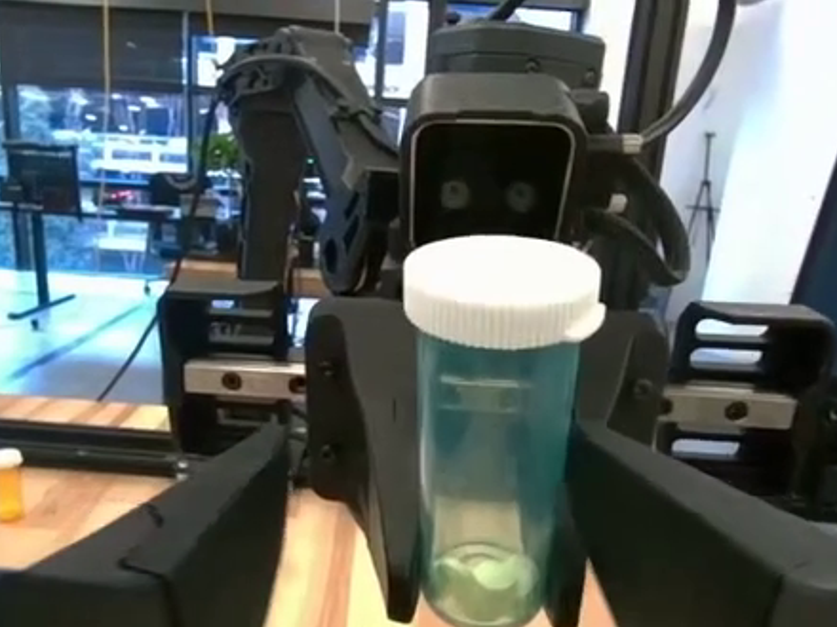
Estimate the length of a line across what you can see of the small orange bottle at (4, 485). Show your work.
True size ~ 6.7 cm
Edges: (3, 449), (6, 521)
Size in the image = sqrt((6 - 3)**2 + (521 - 449)**2) = 72 px
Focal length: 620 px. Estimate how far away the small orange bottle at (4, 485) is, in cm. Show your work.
Distance = focal length * true size / size in the image = 620 * 6.7 / 72 = 57.7 cm
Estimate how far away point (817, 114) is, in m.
2.970
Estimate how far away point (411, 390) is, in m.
0.142
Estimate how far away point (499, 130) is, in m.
0.163
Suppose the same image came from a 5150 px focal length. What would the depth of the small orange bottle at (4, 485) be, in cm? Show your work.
Distance = focal length * true size / size in the image = 5150 * 6.7 / 72 = 479.2 cm
